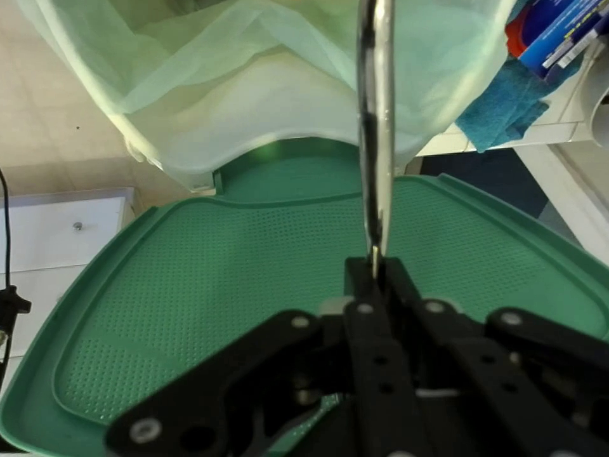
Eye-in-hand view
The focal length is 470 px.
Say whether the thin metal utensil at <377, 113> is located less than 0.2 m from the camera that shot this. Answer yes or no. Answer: yes
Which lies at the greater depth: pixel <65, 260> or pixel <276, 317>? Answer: pixel <65, 260>
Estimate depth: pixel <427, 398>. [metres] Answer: approximately 0.095 m
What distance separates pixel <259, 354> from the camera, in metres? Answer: approximately 0.106 m
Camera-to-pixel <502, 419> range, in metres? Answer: approximately 0.080 m
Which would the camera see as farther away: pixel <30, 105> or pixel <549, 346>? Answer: pixel <30, 105>
